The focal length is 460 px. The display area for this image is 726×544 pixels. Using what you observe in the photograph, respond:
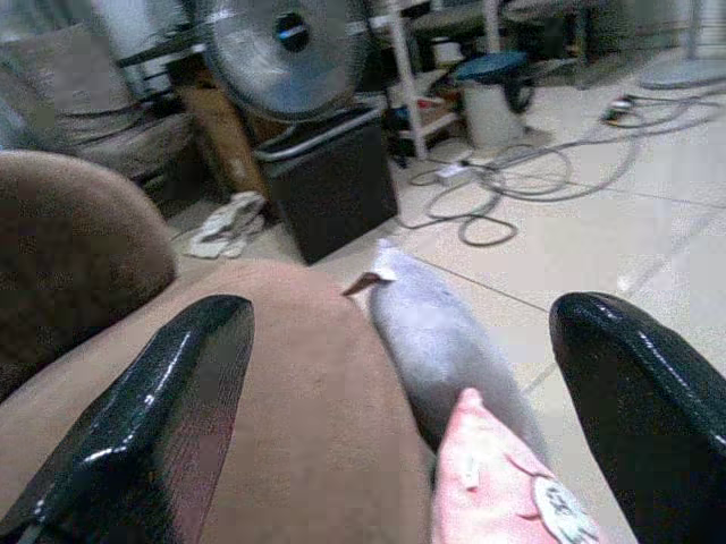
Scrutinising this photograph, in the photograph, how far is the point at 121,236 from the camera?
0.690 meters

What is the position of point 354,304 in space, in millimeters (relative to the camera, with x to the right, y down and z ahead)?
(-11, 41, 596)

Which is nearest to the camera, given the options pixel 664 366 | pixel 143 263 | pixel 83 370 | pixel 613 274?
pixel 664 366

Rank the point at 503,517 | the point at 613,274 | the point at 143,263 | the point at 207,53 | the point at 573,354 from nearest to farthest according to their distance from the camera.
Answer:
the point at 573,354, the point at 503,517, the point at 143,263, the point at 613,274, the point at 207,53

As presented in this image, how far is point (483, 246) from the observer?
126.4cm

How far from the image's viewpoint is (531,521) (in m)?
0.351

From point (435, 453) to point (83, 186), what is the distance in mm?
592

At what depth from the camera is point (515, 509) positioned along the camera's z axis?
1.164 feet

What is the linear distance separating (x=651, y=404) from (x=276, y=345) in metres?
0.451

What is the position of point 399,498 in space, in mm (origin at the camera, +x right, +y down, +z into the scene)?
(28, 173, 357)

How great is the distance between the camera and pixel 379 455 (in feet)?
1.252

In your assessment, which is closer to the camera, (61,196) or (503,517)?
(503,517)

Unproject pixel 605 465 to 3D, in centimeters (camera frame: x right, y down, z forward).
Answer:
(4.4, 3.5, 8.5)

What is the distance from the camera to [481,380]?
0.500 meters

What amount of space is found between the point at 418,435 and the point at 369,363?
8.7 centimetres

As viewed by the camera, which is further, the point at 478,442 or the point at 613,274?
the point at 613,274

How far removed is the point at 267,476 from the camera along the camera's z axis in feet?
1.182

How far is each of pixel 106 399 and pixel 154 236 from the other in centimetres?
73.7

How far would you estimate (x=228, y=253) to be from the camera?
1.635 metres

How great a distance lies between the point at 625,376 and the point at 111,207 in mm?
739

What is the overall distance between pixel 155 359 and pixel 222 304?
0.025 meters

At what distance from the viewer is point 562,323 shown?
3.87 inches
